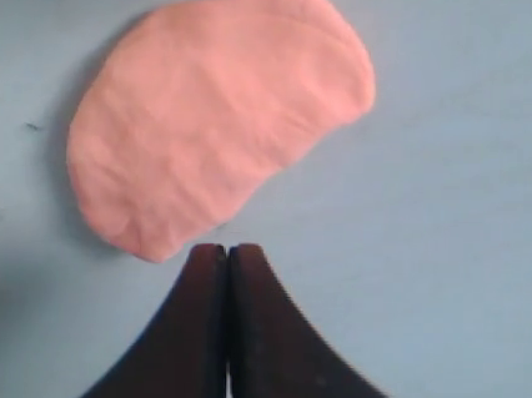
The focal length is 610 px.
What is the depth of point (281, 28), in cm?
12.5
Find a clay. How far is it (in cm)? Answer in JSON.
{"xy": [221, 87], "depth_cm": 12.9}
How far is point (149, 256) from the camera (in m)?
0.15
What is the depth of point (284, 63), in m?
0.13
